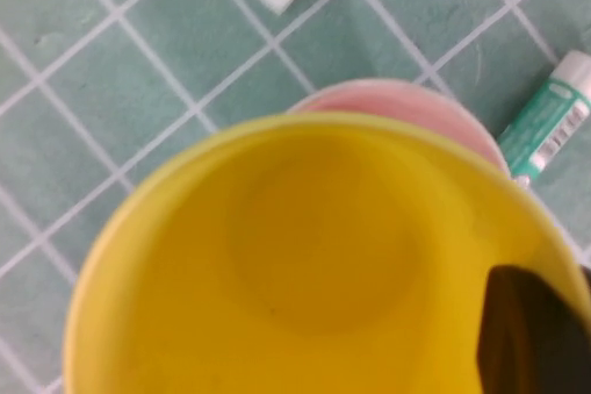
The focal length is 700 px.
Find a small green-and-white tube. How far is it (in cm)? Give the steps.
Location: (550, 120)
Endpoints: (531, 98), (573, 132)
Span in pixels = √((573 − 531)² + (132 − 98)²) = 54 px
Actual span ≈ 2.1 cm
Distance from the camera = focal length × actual span / span in pixels = 700 × 2.1 / 54 = 27.2 cm
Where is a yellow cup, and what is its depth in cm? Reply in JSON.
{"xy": [312, 267], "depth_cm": 16.9}
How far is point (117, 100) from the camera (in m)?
0.288
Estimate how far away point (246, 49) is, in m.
0.289
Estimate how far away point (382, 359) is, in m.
0.159
